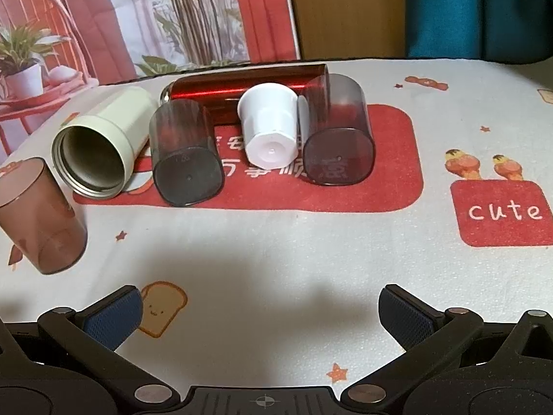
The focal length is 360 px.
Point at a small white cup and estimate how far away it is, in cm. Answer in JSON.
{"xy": [270, 129], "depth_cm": 31.0}
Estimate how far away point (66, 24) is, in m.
0.706
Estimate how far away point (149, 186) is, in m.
0.354
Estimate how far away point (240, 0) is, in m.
0.675
